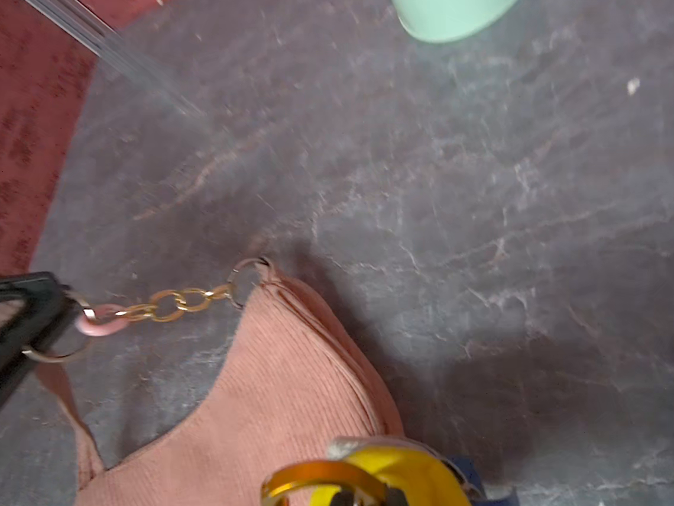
<question>When you look at this photo, can you tell me which of the two, point (344, 16) or point (282, 445), is positioned farther away from the camera that took it?</question>
<answer>point (344, 16)</answer>
<question>Tell me the distance from the camera to point (175, 495). Give it in millimeters.</question>
<answer>about 265 mm</answer>
<question>Compute the depth of point (279, 192) in camera coordinates. Give it in millimeters.</question>
<answer>about 338 mm</answer>
<question>Please tell me the depth of point (553, 496) as seen from the camera. Give it in millimeters.</question>
<answer>about 172 mm</answer>
<question>Kindly provide the distance between point (279, 192) and point (344, 16). Give it in millimeters.</question>
<answer>about 159 mm</answer>
<question>Estimate how far from the lens point (247, 105) is. Give it in millimeters.</question>
<answer>about 401 mm</answer>
